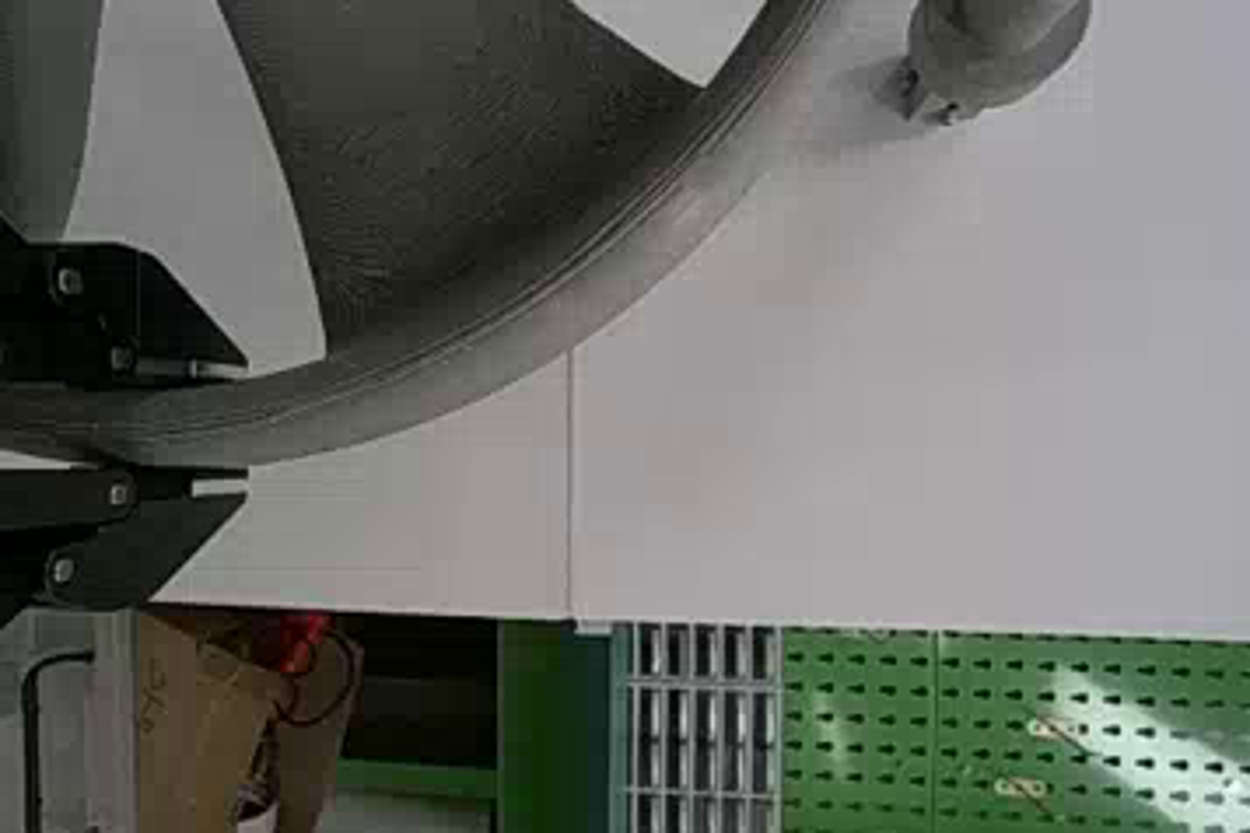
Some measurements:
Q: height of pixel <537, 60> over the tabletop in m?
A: 0.285 m
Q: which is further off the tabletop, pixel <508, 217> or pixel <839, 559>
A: pixel <508, 217>
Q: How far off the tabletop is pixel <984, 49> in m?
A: 0.080 m
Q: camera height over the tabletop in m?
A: 0.423 m
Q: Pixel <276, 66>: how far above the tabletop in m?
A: 0.291 m
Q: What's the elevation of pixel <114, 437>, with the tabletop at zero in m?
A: 0.308 m
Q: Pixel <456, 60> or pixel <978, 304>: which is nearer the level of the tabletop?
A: pixel <978, 304>
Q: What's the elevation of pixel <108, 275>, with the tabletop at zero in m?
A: 0.312 m
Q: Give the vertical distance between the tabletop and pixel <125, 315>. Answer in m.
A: 0.310 m
